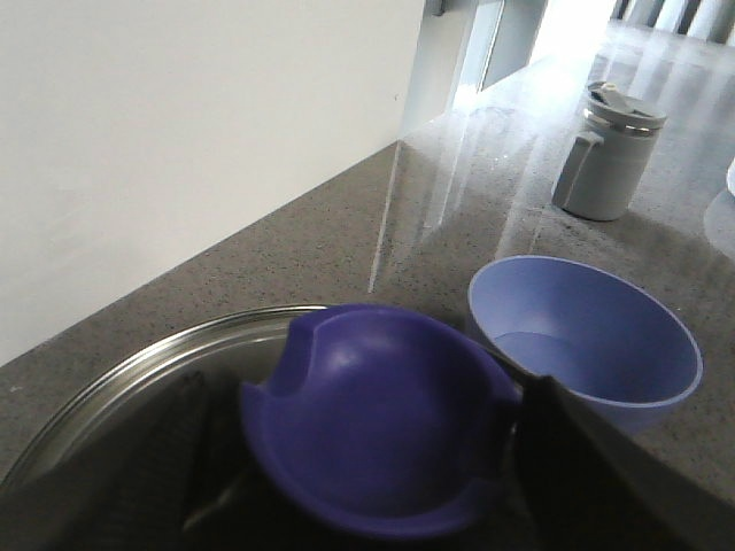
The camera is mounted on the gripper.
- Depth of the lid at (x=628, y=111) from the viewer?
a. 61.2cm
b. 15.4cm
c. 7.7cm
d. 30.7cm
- a. 61.2cm
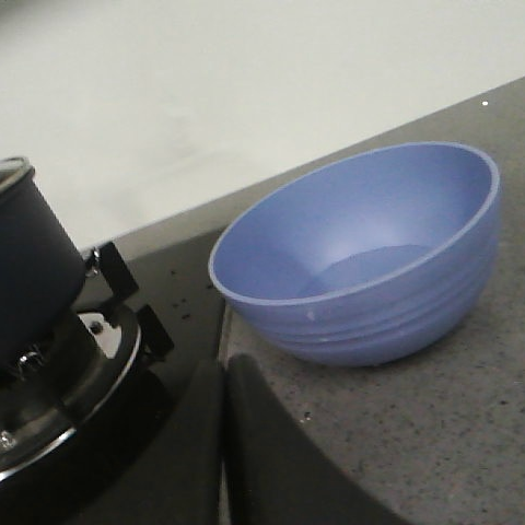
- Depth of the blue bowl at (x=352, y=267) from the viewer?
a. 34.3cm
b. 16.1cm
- a. 34.3cm
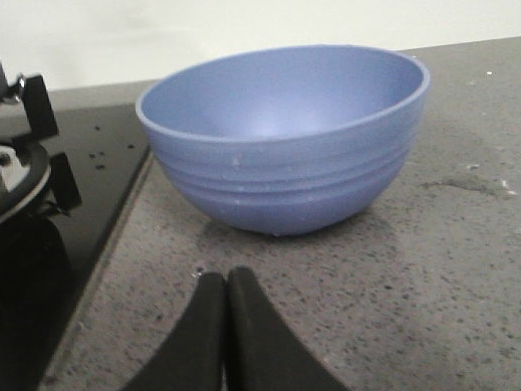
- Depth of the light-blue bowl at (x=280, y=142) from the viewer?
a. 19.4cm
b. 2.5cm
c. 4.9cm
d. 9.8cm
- a. 19.4cm
